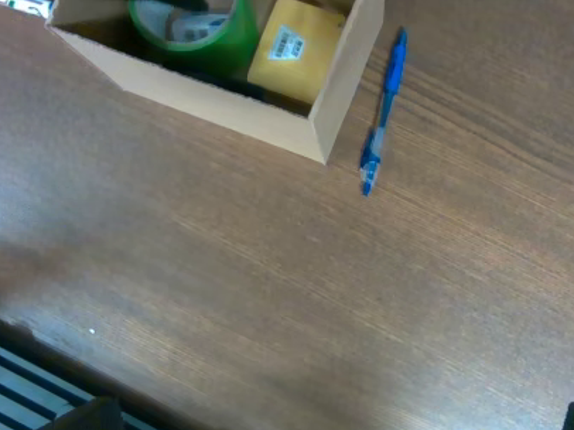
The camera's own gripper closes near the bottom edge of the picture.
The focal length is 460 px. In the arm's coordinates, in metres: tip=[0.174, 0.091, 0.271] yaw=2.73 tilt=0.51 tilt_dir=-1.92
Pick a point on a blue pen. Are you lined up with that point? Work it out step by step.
Blue pen: pixel (369, 166)
Going straight down, the gripper lands at: (357, 322)
Gap right in the picture ≈ 0.008 m
Gap up in the picture ≈ 0.128 m
Picture right, in the arm's axes = (cos(yaw), sin(yaw)) = (cos(2.73), sin(2.73)) = (-0.916, 0.400)
Picture up, in the arm's axes = (-sin(yaw), cos(yaw)) = (-0.400, -0.916)
Move = gap right × picture right + gap up × picture up = 0.008 × (-0.916, 0.400) + 0.128 × (-0.400, -0.916) = (-0.059, -0.114) m
New position = tip + move = (0.174, 0.091) + (-0.059, -0.114) = (0.115, -0.023) m
Distance to move = √((-0.059)² + (-0.114)²) = 0.128 m
Lined up (within 0.02 m)? 0.128 ≥ 0.02, so no
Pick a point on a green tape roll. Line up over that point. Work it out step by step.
Green tape roll: pixel (218, 54)
Going straight down, the gripper lands at: (357, 322)
Gap right in the picture ≈ -0.112 m
Gap up in the picture ≈ 0.211 m
Picture right, in the arm's axes = (cos(yaw), sin(yaw)) = (cos(2.73), sin(2.73)) = (-0.916, 0.400)
Picture up, in the arm's axes = (-sin(yaw), cos(yaw)) = (-0.400, -0.916)
Move = gap right × picture right + gap up × picture up = -0.112 × (-0.916, 0.400) + 0.211 × (-0.400, -0.916) = (0.018, -0.238) m
New position = tip + move = (0.174, 0.091) + (0.018, -0.238) = (0.192, -0.147) m
Distance to move = √(0.018² + (-0.238)²) = 0.239 m
Lined up to begin with (within 0.02 m)? 0.239 ≥ 0.02, so no
